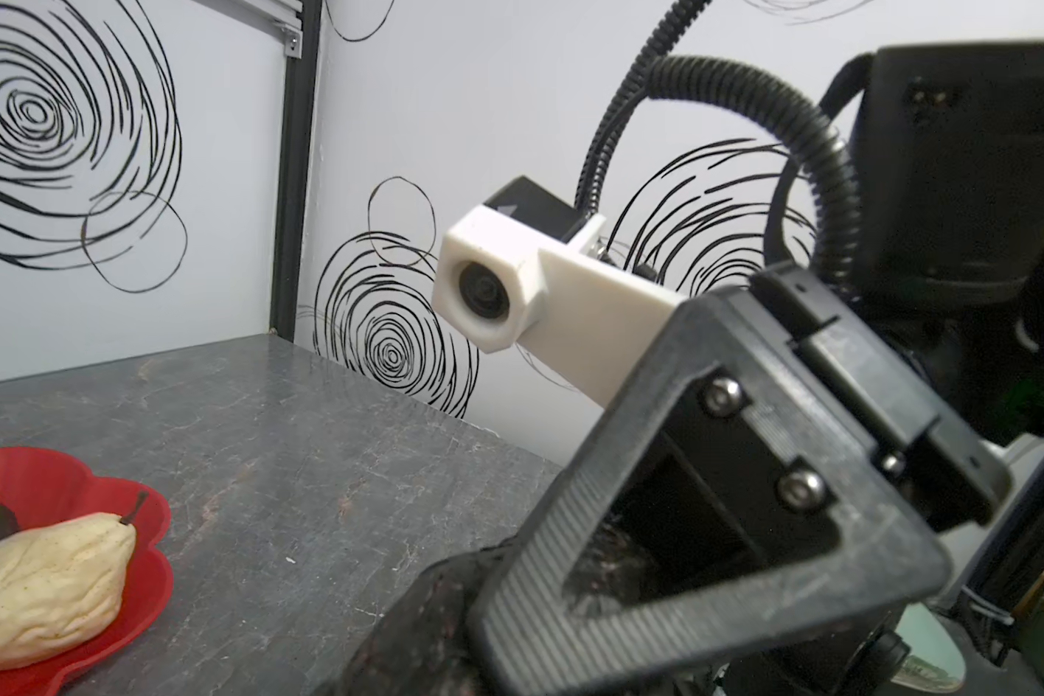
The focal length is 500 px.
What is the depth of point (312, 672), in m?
0.319
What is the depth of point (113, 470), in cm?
43.3
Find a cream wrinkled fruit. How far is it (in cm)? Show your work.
Location: (34, 600)
Opposite edges: (14, 534), (64, 650)
Size in the image = √((64 − 14)² + (650 − 534)²) = 126 px
True size ≈ 6.4 cm
Distance from the camera = focal length × true size / size in the image = 500 × 6.4 / 126 = 25.4 cm
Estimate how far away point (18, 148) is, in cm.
49.2
